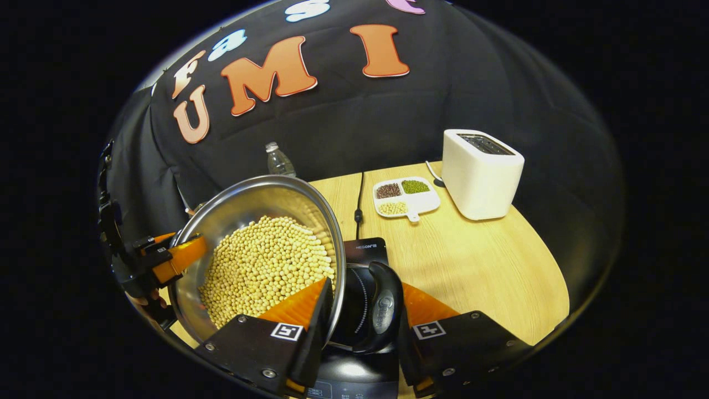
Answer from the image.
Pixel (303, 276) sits 17.5 cm from the camera.
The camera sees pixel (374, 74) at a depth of 46.0 cm.
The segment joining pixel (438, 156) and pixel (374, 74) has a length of 45.1 cm.
